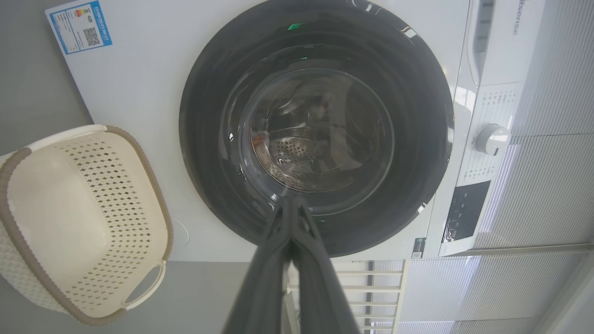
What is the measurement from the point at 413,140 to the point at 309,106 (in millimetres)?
189

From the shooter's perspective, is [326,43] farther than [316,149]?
No

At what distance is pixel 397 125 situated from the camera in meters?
0.382

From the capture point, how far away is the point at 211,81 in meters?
0.352

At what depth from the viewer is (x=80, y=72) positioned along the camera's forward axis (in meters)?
0.393

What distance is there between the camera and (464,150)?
0.398m

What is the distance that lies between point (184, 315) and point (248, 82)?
29.37 inches

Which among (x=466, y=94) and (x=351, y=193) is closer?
(x=466, y=94)

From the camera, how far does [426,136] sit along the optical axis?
362 mm

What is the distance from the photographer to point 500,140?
0.375 metres

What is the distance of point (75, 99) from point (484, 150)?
759 mm

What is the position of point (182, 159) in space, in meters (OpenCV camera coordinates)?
(-0.229, -0.001, 0.452)

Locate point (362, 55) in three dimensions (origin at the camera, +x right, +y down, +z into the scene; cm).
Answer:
(9.8, -15.6, 33.4)

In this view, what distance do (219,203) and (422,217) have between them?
408 mm

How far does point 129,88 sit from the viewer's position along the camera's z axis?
39.9cm

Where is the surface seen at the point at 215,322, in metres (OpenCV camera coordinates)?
(-0.319, 0.636, 0.867)

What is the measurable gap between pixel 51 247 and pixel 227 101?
383mm

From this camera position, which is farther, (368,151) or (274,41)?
(368,151)

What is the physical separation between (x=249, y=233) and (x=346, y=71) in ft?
1.166

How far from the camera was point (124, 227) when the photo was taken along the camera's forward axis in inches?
17.96

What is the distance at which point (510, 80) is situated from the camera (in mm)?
348
